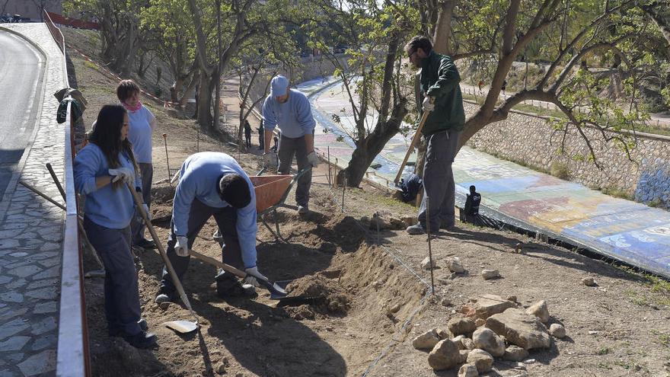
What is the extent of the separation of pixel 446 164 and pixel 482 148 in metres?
26.1

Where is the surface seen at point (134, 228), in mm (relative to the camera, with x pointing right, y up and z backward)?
(-1985, -399, -6004)

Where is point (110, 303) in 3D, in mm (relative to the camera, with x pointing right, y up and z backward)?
(-1561, -800, -4223)

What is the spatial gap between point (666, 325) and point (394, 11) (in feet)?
26.8

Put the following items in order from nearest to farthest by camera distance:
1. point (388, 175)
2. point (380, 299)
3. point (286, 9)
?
1. point (380, 299)
2. point (286, 9)
3. point (388, 175)

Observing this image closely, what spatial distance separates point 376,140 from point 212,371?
341 inches

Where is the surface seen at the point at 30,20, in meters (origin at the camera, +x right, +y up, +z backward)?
(-24.85, 13.71, -49.44)

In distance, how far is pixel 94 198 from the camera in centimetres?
399

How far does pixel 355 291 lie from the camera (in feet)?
18.9

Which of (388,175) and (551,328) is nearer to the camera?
(551,328)

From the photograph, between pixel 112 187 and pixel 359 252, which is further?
pixel 359 252

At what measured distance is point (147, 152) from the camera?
6012 mm

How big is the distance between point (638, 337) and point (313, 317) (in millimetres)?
2485

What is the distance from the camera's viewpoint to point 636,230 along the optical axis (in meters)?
20.0

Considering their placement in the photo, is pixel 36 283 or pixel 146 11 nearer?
pixel 36 283

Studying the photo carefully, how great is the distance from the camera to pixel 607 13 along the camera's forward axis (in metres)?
9.77

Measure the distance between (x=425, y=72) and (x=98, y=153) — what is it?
3370mm

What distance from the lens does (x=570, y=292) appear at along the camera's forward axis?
471 centimetres

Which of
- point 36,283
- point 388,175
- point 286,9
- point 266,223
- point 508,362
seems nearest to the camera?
point 508,362

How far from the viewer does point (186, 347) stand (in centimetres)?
441

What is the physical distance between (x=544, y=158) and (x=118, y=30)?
21.0 m

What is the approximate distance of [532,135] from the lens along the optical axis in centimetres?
2836

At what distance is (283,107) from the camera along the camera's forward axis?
6957 mm
